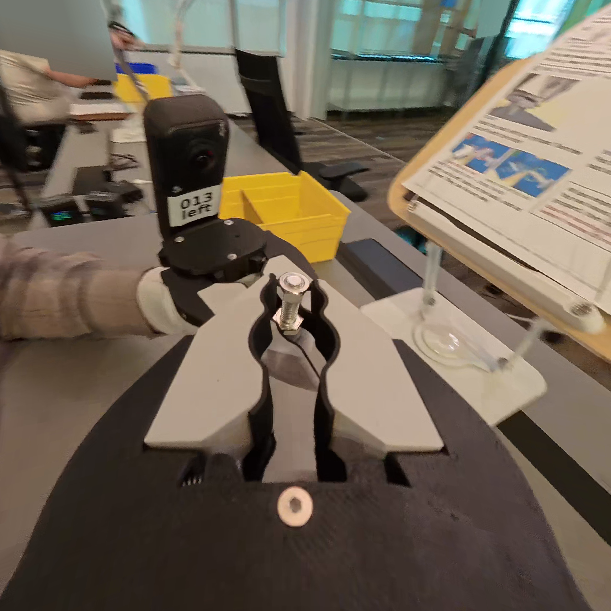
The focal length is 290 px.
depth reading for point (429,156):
38.3 cm
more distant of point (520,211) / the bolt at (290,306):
point (520,211)
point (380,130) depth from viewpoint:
462.1 cm
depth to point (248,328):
9.7 cm
